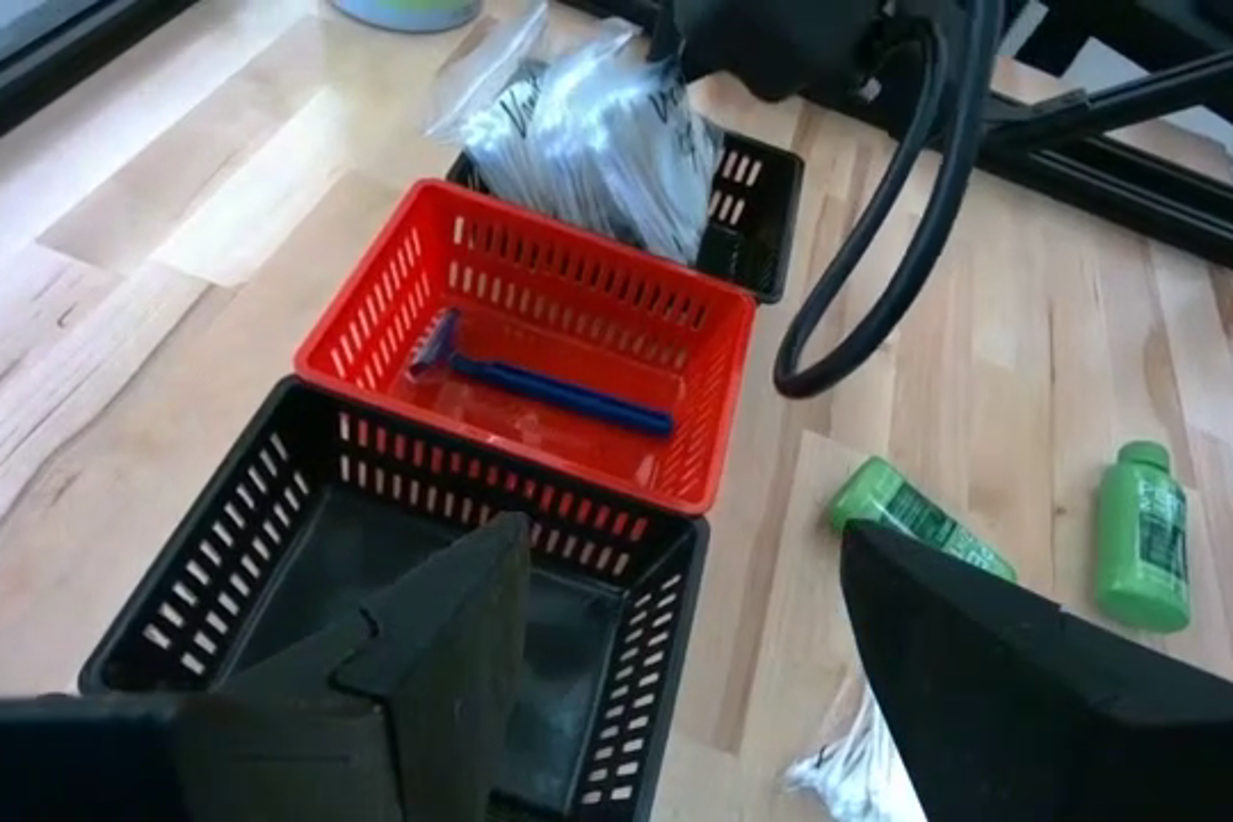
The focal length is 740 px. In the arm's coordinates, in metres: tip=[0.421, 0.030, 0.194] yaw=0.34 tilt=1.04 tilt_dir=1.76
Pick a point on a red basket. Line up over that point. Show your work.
Red basket: pixel (341, 343)
Going straight down, the gripper lands at: (521, 799)
Offset right in the picture ≈ -0.086 m
Offset up in the picture ≈ 0.137 m
Picture right, in the arm's axes = (cos(yaw), sin(yaw)) = (cos(0.34), sin(0.34)) = (0.943, 0.333)
Picture up, in the arm's axes = (-sin(yaw), cos(yaw)) = (-0.333, 0.943)
Move = offset right × picture right + offset up × picture up = -0.086 × (0.943, 0.333) + 0.137 × (-0.333, 0.943) = (-0.127, 0.101) m
Target = tip + move = (0.421, 0.030) + (-0.127, 0.101) = (0.294, 0.131) m
Length of the move = √((-0.127)² + 0.101²) = 0.162 m
Lined up already (within 0.02 m)? 0.162 ≥ 0.02, so no
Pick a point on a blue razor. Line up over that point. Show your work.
Blue razor: pixel (546, 391)
Going straight down, the gripper lands at: (521, 799)
Offset right in the picture ≈ -0.005 m (measured parallel to the ground, though from here the point appears right of the landing spot)
Offset up in the picture ≈ 0.159 m
Picture right, in the arm's axes = (cos(yaw), sin(yaw)) = (cos(0.34), sin(0.34)) = (0.943, 0.333)
Picture up, in the arm's axes = (-sin(yaw), cos(yaw)) = (-0.333, 0.943)
Move = offset right × picture right + offset up × picture up = -0.005 × (0.943, 0.333) + 0.159 × (-0.333, 0.943) = (-0.058, 0.148) m
Target = tip + move = (0.421, 0.030) + (-0.058, 0.148) = (0.363, 0.178) m
Length of the move = √((-0.058)² + 0.148²) = 0.159 m
Lined up already (within 0.02 m)? 0.159 ≥ 0.02, so no
